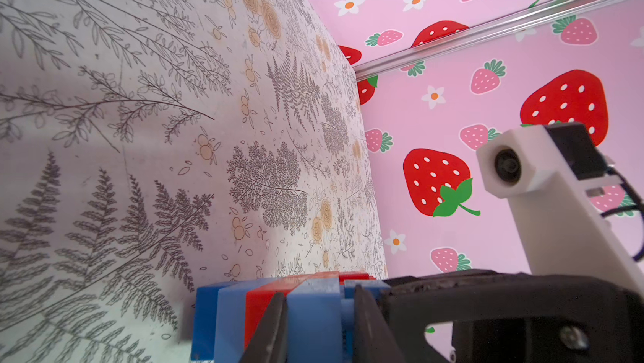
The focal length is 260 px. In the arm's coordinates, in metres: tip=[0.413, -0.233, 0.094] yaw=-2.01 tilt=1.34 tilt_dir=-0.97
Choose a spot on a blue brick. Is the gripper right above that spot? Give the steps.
Blue brick: at (312, 333)
Going straight down, the gripper lands at: (264, 301)
Offset right in the picture ≈ -0.015 m (as if seen from straight overhead; perspective puts the point's pixel right of the landing spot)
Offset up in the picture ≈ -0.009 m
Picture right, in the arm's axes = (cos(yaw), sin(yaw)) = (cos(-2.01), sin(-2.01)) = (-0.425, -0.905)
Picture up, in the arm's axes = (-sin(yaw), cos(yaw)) = (0.905, -0.425)
Move = offset right * picture right + offset up * picture up = -0.015 * (-0.425, -0.905) + (-0.009) * (0.905, -0.425) = (-0.002, 0.017) m
Target = tip + move = (0.413, -0.233) + (-0.002, 0.017) = (0.411, -0.216) m
Length of the move = sqrt((-0.002)^2 + 0.017^2) = 0.017 m
Lined up (within 0.02 m)? 0.017 < 0.02, so yes
